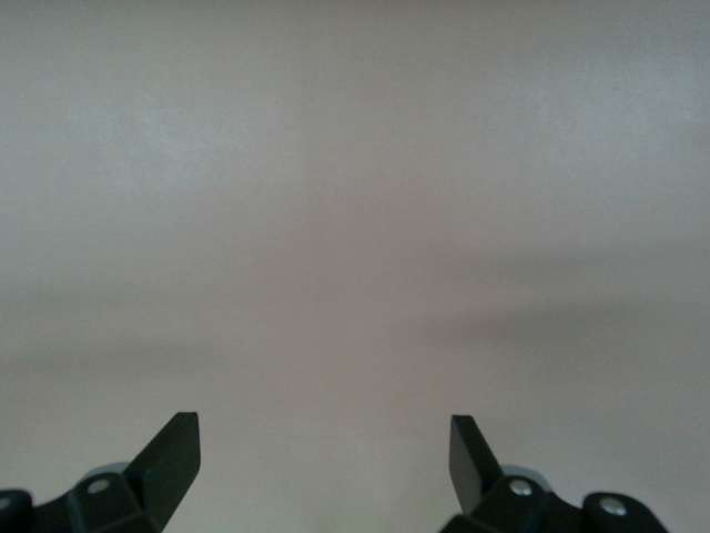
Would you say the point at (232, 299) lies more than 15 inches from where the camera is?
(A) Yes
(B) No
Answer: A
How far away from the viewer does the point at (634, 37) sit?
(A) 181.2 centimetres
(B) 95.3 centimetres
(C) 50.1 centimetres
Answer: C
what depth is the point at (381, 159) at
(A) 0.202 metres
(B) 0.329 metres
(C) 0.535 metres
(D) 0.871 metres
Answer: C
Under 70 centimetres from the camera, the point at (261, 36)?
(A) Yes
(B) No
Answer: A
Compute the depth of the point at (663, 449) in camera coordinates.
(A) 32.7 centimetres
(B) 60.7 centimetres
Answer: B
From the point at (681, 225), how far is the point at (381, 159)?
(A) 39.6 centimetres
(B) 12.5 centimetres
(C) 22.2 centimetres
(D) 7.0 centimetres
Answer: A
